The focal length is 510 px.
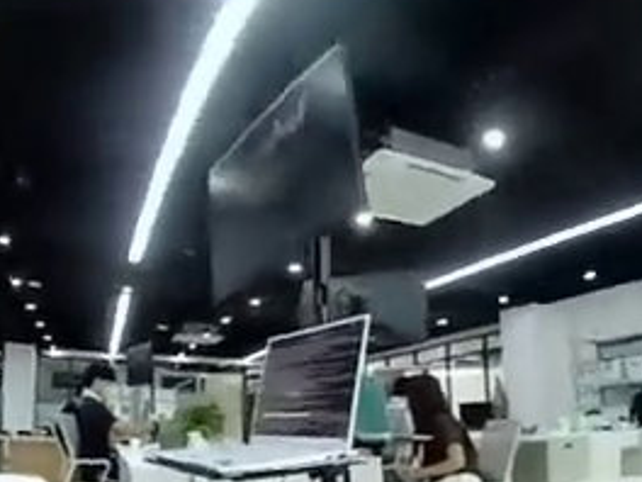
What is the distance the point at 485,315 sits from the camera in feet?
19.617

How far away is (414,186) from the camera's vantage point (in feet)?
11.375

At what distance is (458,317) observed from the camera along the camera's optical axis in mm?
6050

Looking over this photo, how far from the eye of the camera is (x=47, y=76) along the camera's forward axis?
115.68 inches

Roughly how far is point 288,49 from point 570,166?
2394 mm

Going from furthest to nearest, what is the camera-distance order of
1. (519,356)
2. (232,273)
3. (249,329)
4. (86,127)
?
(249,329) → (519,356) → (86,127) → (232,273)

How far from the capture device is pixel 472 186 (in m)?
3.406

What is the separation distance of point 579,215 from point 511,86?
2001 mm

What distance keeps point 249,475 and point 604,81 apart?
3.137 metres

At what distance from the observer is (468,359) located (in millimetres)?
5875

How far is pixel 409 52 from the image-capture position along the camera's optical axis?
288.7 cm

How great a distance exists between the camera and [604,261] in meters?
5.183

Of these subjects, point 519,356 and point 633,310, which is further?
point 519,356

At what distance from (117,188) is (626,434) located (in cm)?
458.4

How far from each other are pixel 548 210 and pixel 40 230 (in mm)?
5089

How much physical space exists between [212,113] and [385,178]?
128.1cm

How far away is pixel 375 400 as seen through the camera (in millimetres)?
1983

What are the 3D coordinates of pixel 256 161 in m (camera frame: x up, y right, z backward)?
(0.174, -0.143, -1.112)

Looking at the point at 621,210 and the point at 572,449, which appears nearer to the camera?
the point at 572,449

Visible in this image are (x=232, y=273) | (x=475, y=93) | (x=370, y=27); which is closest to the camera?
(x=232, y=273)

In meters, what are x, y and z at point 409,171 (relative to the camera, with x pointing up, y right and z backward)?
(0.460, 0.562, -3.312)

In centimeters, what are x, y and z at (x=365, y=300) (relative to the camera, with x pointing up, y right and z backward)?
(-25.9, 19.5, -221.8)

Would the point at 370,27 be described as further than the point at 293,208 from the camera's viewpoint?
Yes
